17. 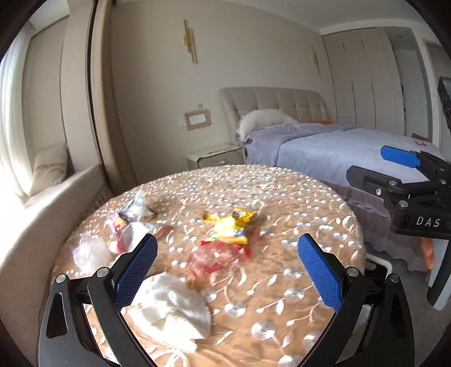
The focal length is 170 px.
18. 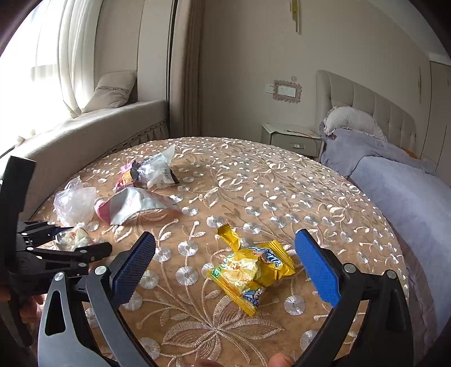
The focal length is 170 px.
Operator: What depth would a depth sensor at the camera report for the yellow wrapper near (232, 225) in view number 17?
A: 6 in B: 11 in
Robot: B
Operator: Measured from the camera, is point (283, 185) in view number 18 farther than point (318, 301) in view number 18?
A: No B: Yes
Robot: B
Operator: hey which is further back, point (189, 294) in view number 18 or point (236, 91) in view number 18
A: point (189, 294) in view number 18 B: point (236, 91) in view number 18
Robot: B
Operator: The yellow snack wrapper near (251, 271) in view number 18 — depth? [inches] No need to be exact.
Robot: 5 in.
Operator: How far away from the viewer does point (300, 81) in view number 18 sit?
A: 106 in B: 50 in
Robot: B
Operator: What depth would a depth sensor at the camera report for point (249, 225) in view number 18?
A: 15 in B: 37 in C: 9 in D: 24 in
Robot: C
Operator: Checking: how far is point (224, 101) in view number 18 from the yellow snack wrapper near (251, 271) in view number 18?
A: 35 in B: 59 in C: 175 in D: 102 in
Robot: B
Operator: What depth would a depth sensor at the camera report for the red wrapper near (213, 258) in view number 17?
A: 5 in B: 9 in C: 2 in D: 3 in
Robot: B
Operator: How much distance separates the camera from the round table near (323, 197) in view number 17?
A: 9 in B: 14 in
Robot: B
